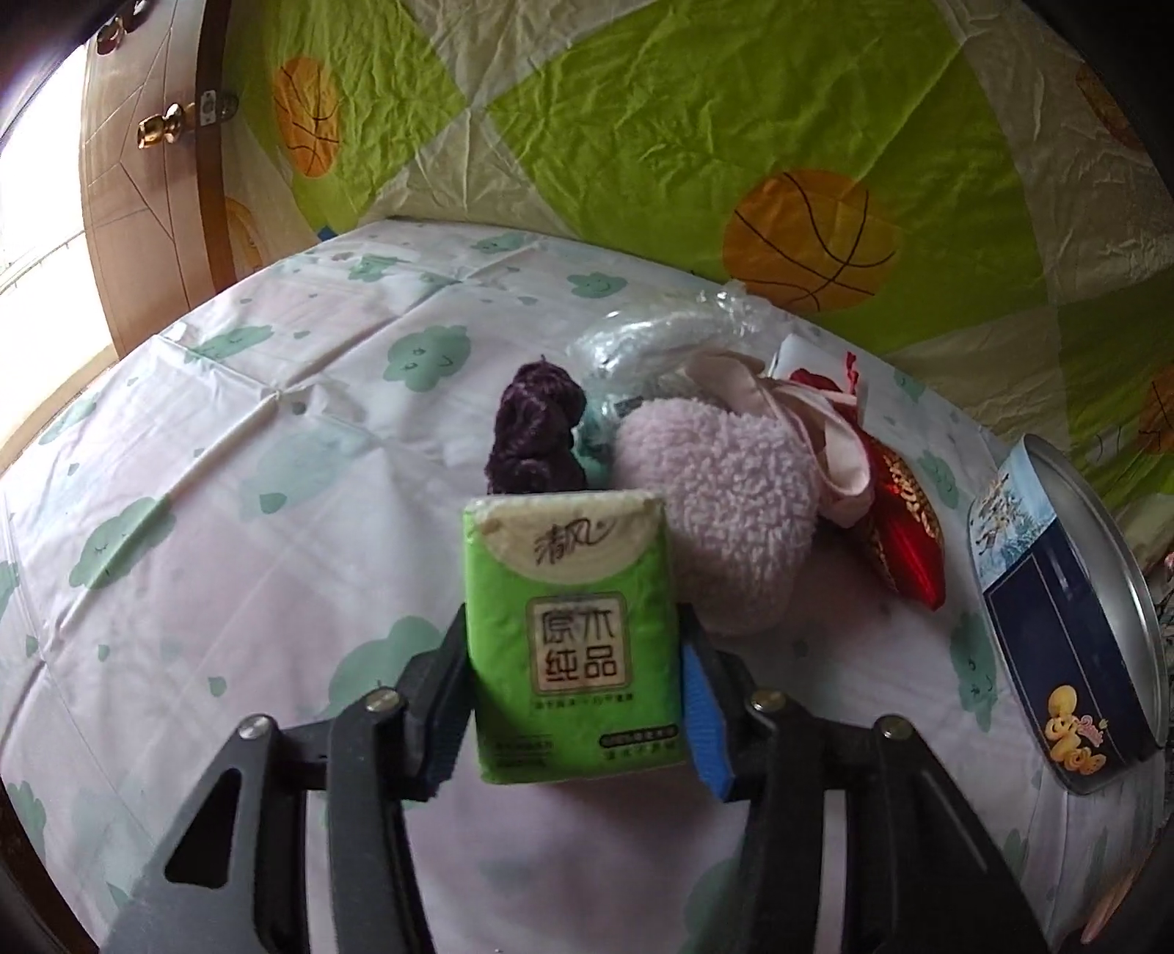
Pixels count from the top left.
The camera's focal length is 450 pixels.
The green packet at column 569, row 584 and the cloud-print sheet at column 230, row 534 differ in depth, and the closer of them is the green packet.
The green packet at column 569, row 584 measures 47 mm across.
